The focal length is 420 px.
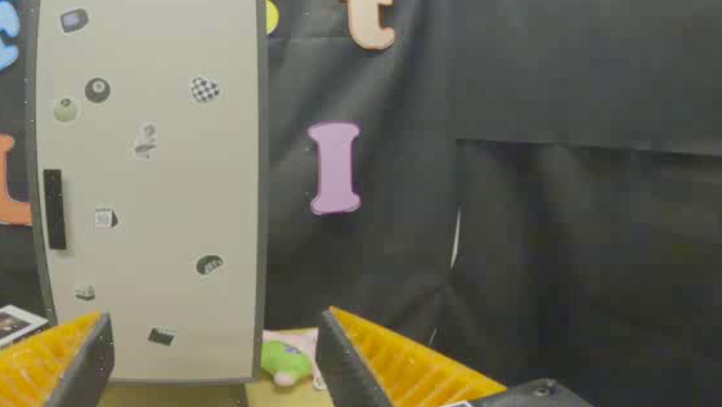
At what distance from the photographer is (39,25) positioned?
44.3cm

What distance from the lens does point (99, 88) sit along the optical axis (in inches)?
19.92

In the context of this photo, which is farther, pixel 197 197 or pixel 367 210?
pixel 367 210

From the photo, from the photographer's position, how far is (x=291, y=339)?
1.046m

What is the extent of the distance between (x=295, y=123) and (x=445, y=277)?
0.798m

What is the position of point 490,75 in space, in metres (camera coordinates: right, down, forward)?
(0.411, -0.406, 1.164)

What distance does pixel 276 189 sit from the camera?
4.231 feet

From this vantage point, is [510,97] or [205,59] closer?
[205,59]

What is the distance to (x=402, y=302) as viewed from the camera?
1.550 meters

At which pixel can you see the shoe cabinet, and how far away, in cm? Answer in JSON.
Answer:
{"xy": [147, 177], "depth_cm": 56.4}

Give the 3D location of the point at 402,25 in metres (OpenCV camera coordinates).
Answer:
(0.182, -0.677, 1.334)

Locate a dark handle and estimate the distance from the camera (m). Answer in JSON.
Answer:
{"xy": [54, 209], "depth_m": 0.508}

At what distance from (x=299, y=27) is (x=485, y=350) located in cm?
130.5

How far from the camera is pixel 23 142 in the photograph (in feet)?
2.860

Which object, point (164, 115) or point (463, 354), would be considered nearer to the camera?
point (164, 115)

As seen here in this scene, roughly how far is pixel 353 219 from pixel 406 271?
31.4cm

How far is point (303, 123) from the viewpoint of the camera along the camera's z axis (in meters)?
1.279

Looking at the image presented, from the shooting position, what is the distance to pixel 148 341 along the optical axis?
62.4cm

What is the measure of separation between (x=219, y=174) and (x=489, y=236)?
91.1cm
